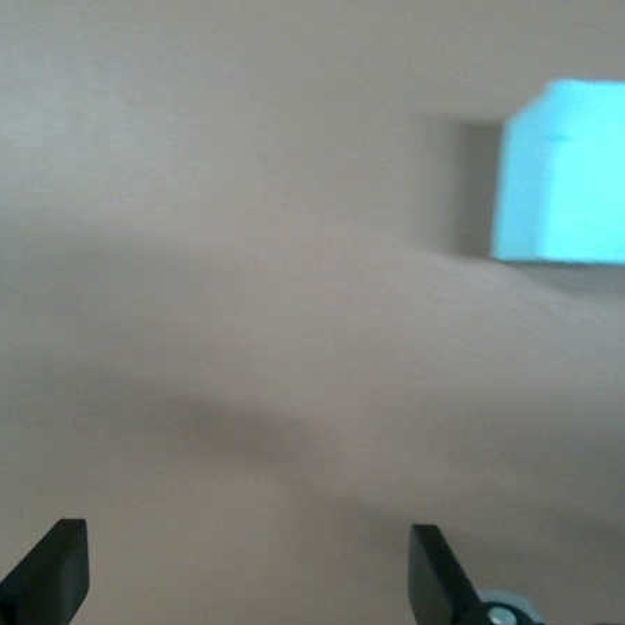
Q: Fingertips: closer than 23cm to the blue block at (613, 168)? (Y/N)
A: Y
